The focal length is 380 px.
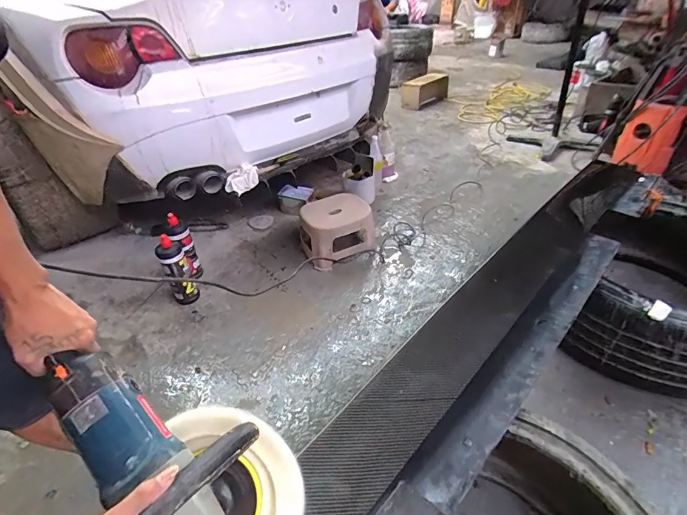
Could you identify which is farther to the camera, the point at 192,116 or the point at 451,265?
the point at 451,265

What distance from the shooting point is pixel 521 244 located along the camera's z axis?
1061mm

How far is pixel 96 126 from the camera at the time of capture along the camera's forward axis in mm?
1198

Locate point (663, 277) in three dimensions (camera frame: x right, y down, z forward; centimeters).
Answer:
(114.2, 7.3, 134.9)

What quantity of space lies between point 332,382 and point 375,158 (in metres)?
1.307

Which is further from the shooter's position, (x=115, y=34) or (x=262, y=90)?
(x=262, y=90)

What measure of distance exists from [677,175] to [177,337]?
2.348 meters

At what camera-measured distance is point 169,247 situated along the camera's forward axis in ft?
4.005

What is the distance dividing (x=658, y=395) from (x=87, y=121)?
6.037 feet

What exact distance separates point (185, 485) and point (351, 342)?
0.821m

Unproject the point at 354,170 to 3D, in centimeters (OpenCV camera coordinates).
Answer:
(5.0, -40.9, 177.2)

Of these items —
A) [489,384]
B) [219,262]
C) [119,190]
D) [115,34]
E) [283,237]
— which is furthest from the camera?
[283,237]

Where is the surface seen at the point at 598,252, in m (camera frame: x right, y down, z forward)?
(0.690, -0.012, 1.022)

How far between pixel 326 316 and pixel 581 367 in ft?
2.487

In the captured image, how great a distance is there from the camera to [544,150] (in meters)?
2.437

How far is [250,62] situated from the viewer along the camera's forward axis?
4.622 feet

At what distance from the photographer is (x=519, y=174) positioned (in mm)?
2190

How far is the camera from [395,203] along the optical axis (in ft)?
6.450

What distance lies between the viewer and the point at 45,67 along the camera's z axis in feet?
3.748

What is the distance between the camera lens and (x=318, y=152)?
173.4 cm

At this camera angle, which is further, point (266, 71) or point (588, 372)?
point (266, 71)

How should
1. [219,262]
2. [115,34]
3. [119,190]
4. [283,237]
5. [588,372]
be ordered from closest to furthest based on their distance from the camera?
[588,372], [115,34], [119,190], [219,262], [283,237]

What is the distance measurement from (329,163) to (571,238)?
3.772 feet
